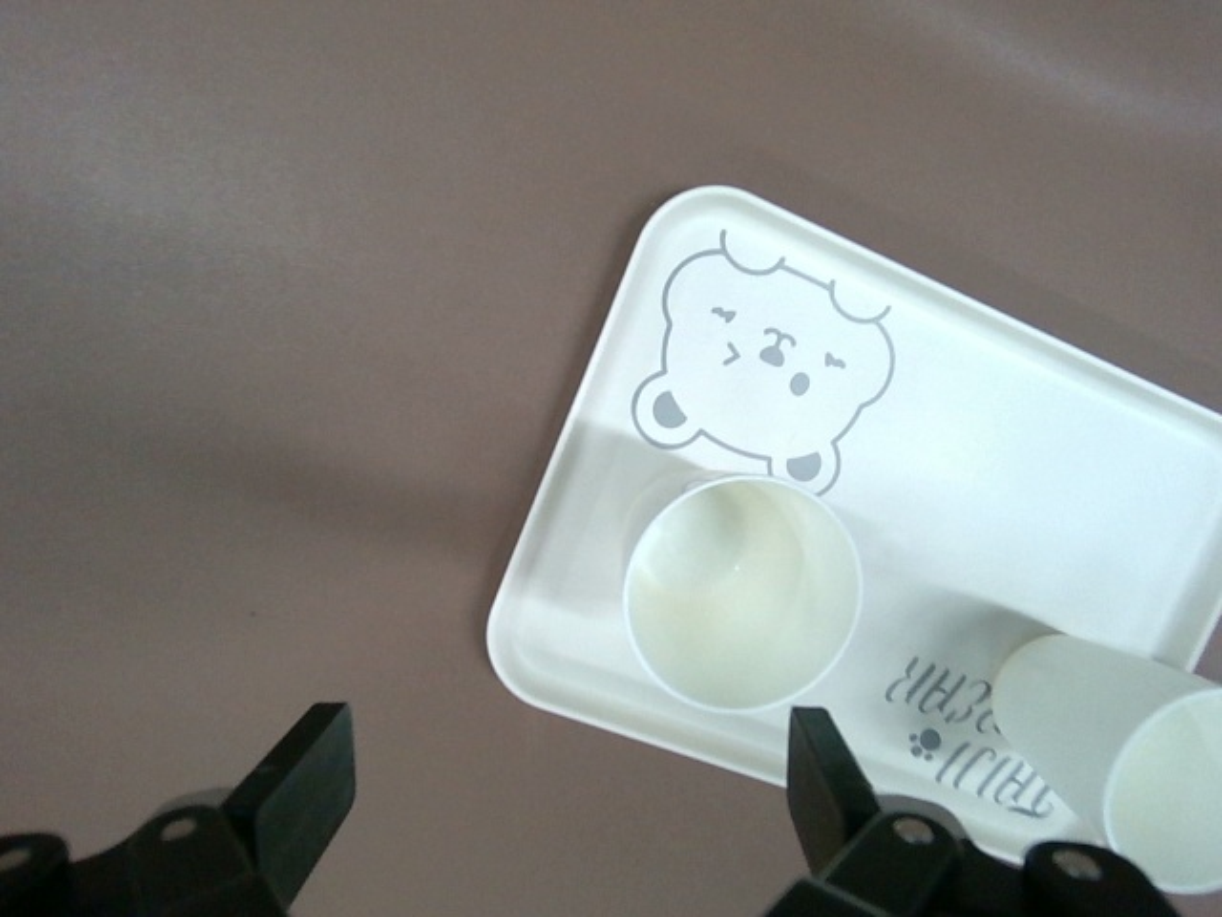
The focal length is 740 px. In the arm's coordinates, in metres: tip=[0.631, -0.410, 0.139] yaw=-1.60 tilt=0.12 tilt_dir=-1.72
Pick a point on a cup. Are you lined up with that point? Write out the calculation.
Cup: at (745, 572)
Going straight down, the gripper lands at: (552, 585)
Error right in the picture ≈ 0.081 m
Error up in the picture ≈ 0.001 m
Picture right, in the arm's axes = (cos(yaw), sin(yaw)) = (cos(-1.60), sin(-1.60)) = (-0.029, -1.000)
Picture up, in the arm's axes = (-sin(yaw), cos(yaw)) = (1.000, -0.029)
Move = error right × picture right + error up × picture up = 0.081 × (-0.029, -1.000) + 0.001 × (1.000, -0.029) = (-0.001, -0.081) m
Target = tip + move = (0.631, -0.410) + (-0.001, -0.081) = (0.630, -0.491) m
Length of the move = √((-0.001)² + (-0.081)²) = 0.081 m
Lined up (within 0.02 m)? 0.081 ≥ 0.02, so no
